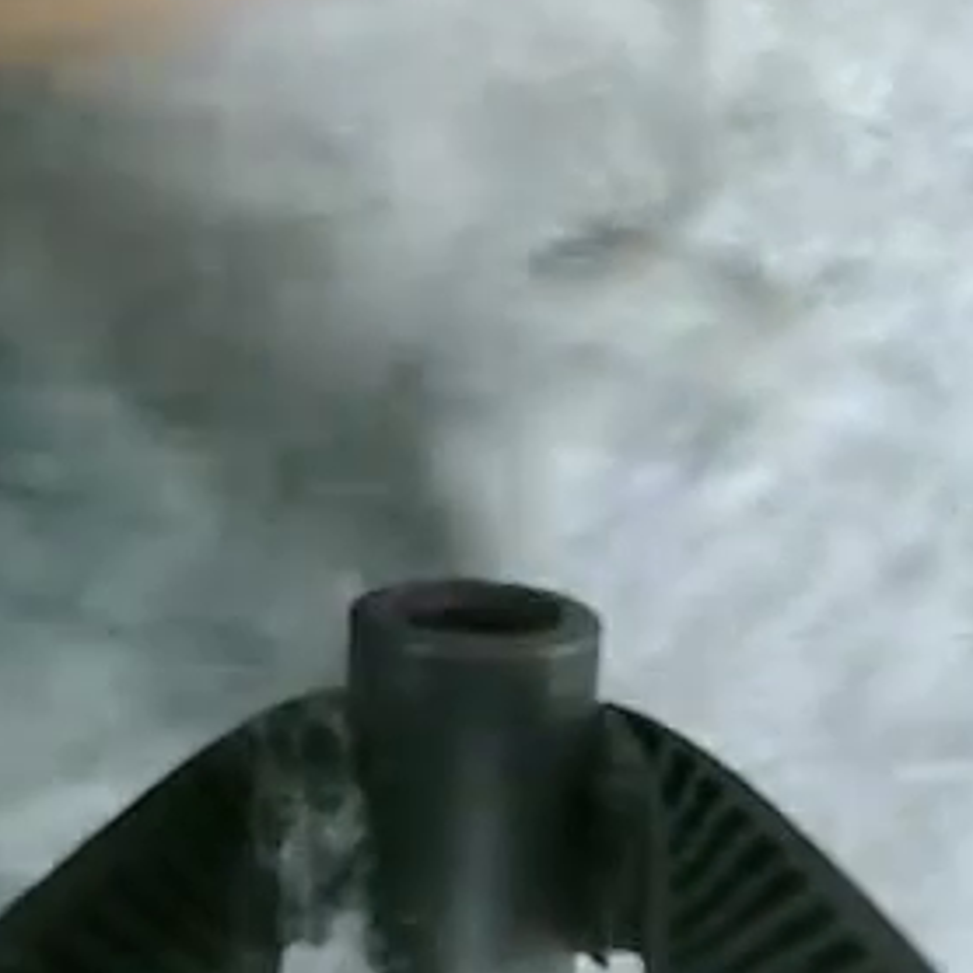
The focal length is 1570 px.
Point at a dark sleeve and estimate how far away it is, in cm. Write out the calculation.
Position in the image: (470, 922)
Opposite edges: (365, 843), (586, 851)
Apparent span = sqrt((586 - 365)**2 + (851 - 843)**2) = 221 px
True span ~ 1.6 cm
Depth = focal length * true span / apparent span = 1570 * 1.6 / 221 = 11.4 cm
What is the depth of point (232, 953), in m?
0.097
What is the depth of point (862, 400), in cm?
14.6
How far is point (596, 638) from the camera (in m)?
0.116
